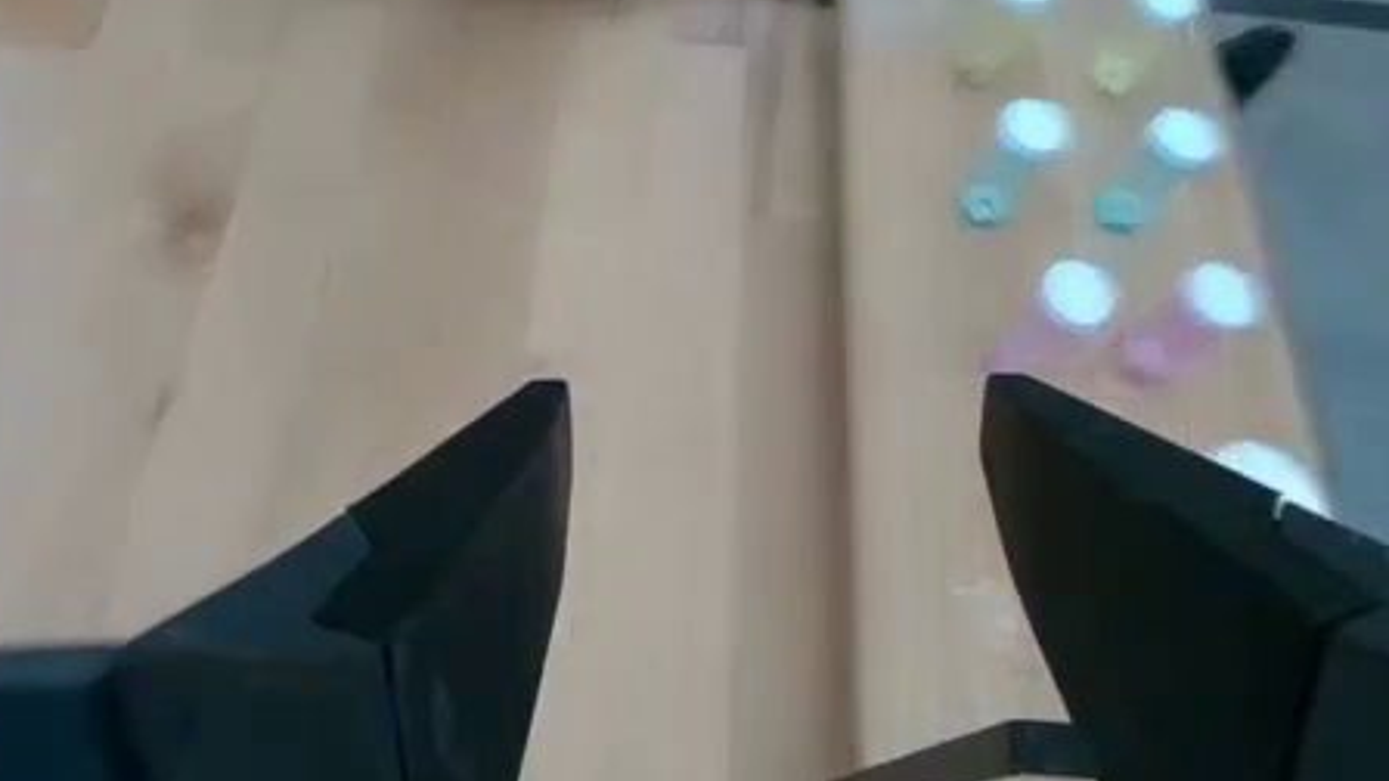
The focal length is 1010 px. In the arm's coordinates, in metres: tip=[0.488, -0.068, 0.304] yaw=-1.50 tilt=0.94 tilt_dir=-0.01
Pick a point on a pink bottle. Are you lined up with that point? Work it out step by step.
Pink bottle: at (1210, 308)
Spot straight below the gripper: (637, 758)
Error right in the image: about 0.199 m
Error up in the image: about 0.138 m
Image right, in the arm's axes = (cos(yaw), sin(yaw)) = (cos(-1.50), sin(-1.50)) = (0.071, -0.997)
Image up, in the arm's axes = (-sin(yaw), cos(yaw)) = (0.997, 0.071)
Move = error right * image right + error up * image up = 0.199 * (0.071, -0.997) + 0.138 * (0.997, 0.071) = (0.152, -0.189) m
New position = tip + move = (0.488, -0.068) + (0.152, -0.189) = (0.640, -0.257) m
Length of the move = sqrt(0.152^2 + (-0.189)^2) = 0.243 m
Lined up (within 0.02 m)? 0.243 >= 0.02, so no
